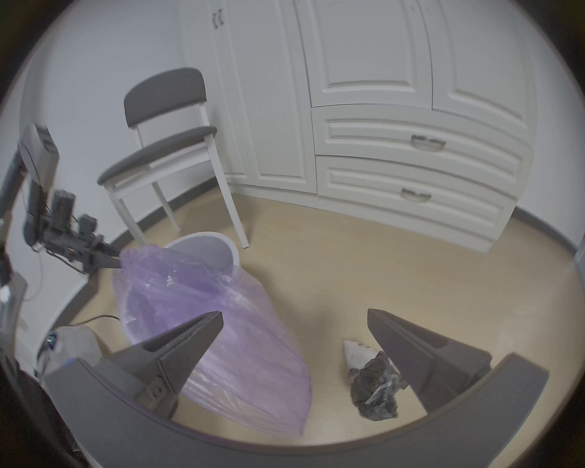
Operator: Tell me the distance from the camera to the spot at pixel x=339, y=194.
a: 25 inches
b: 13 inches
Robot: a
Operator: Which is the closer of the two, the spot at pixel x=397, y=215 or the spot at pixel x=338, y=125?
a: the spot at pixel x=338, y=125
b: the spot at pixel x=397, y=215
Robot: a
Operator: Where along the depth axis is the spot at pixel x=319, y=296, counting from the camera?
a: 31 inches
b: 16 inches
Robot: b
